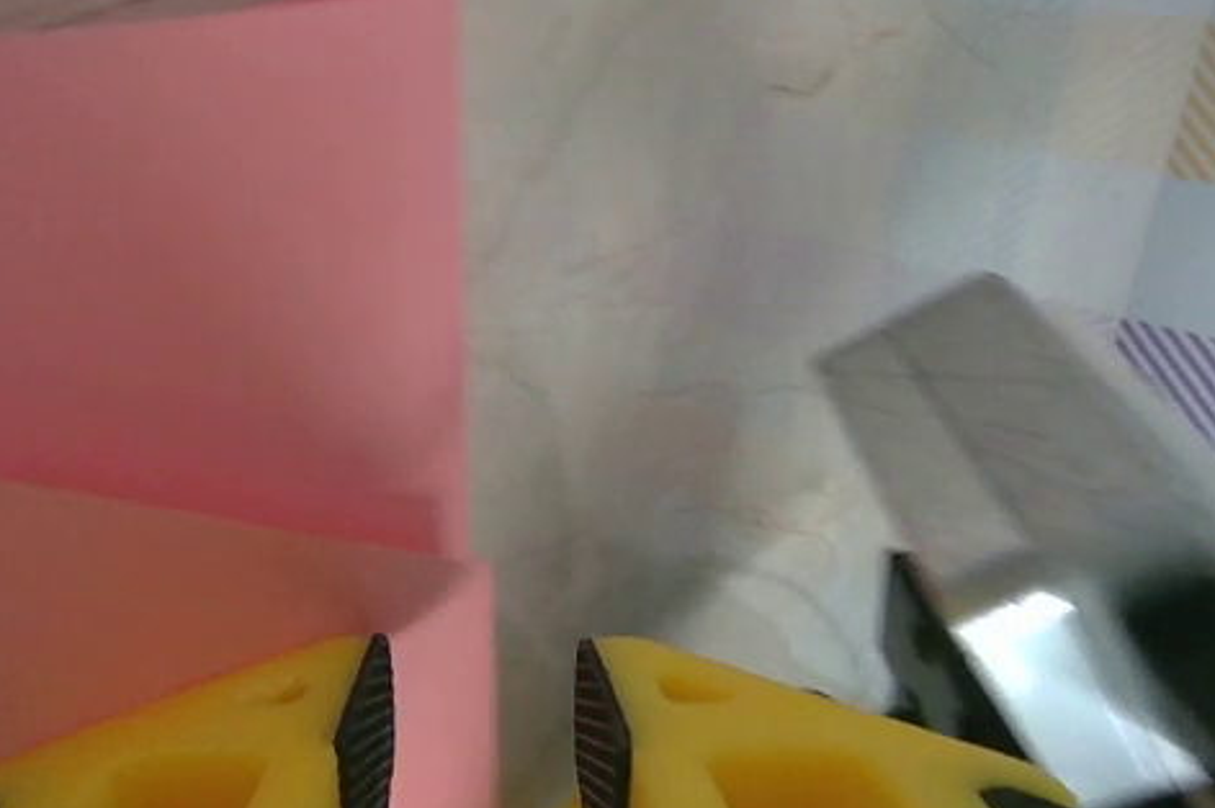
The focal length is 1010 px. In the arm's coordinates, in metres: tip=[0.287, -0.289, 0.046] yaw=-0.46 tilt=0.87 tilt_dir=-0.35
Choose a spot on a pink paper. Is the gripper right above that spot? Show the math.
Pink paper: at (142, 263)
Where the gripper would land: (302, 583)
Error right in the picture ≈ -0.013 m
Error up in the picture ≈ 0.039 m
Picture right, in the arm's axes = (cos(yaw), sin(yaw)) = (cos(-0.46), sin(-0.46)) = (0.896, -0.444)
Picture up, in the arm's axes = (-sin(yaw), cos(yaw)) = (0.444, 0.896)
Move = error right × picture right + error up × picture up = -0.013 × (0.896, -0.444) + 0.039 × (0.444, 0.896) = (0.006, 0.041) m
Target = tip + move = (0.287, -0.289) + (0.006, 0.041) = (0.293, -0.248) m
Distance to move = √(0.006² + 0.041²) = 0.041 m
Lined up (within 0.02 m)? 0.041 ≥ 0.02, so no
